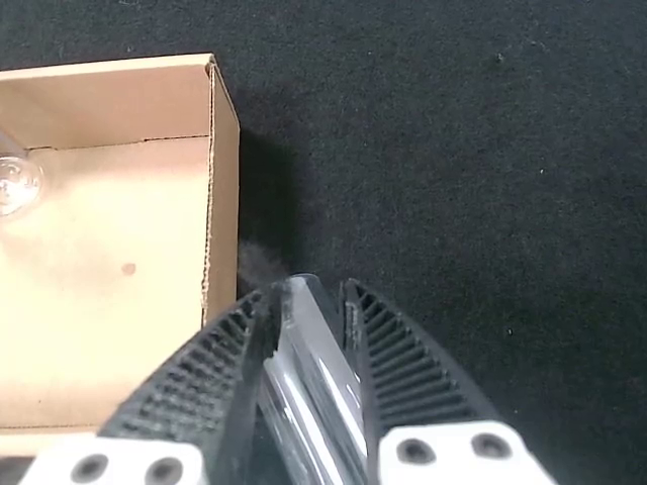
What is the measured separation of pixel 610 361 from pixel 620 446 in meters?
0.03

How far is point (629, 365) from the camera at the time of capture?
0.588 ft

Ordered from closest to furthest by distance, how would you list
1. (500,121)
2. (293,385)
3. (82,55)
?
(293,385) < (500,121) < (82,55)

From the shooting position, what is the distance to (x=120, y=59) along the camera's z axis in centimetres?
25.8

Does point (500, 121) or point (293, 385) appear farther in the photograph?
point (500, 121)

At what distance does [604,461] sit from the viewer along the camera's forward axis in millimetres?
170

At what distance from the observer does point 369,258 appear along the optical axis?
205 millimetres

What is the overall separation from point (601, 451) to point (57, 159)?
278mm

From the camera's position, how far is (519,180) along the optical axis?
20.8 centimetres

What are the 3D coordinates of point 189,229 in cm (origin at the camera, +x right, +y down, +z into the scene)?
(-6.0, -0.3, 21.7)

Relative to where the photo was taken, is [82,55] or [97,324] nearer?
[97,324]

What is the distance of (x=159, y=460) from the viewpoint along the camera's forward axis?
0.07 meters

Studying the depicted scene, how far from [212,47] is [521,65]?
161 mm

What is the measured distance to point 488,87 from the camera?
225mm

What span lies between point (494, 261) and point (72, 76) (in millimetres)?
194

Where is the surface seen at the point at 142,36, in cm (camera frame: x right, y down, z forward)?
(-9.9, -11.3, 26.2)

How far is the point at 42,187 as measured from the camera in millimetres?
234

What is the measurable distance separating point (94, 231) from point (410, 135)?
0.16 m

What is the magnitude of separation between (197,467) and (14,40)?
0.979ft

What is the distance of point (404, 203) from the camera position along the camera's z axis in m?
0.21

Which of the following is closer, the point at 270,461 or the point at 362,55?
the point at 270,461

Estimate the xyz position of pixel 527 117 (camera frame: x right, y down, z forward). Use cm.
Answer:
(9.9, -5.6, 21.7)

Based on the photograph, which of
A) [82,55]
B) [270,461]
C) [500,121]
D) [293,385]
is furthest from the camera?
[82,55]
